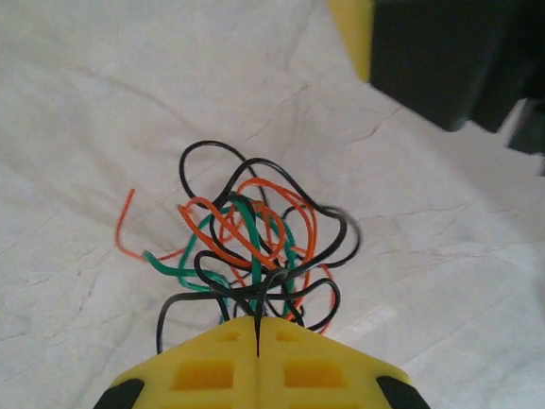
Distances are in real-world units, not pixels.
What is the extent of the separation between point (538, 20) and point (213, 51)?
0.169m

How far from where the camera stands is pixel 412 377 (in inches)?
9.37

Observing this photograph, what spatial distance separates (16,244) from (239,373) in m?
0.173

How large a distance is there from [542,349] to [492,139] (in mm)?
151

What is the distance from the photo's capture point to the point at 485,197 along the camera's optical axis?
0.871 feet

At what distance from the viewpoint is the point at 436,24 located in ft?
0.313

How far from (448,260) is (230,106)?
0.175 m

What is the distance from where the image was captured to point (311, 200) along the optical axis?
0.745 ft

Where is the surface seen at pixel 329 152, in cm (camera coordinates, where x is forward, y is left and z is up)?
(23.6, -3.6, 3.3)

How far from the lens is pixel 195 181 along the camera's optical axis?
211 millimetres

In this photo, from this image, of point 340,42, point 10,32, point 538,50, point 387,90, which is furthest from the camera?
point 340,42

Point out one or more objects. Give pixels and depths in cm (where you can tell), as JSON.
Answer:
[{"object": "cables", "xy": [251, 244]}, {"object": "worktop", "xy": [72, 83], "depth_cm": 19.7}]

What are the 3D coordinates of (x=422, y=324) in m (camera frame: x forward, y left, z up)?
(0.243, -0.096, -0.077)

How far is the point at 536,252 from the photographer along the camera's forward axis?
0.897 ft

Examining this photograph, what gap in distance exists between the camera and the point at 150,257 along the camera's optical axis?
19.9 centimetres

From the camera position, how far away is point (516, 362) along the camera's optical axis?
26.0 cm

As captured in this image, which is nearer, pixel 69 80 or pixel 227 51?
pixel 69 80

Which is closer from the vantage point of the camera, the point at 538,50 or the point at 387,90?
the point at 538,50
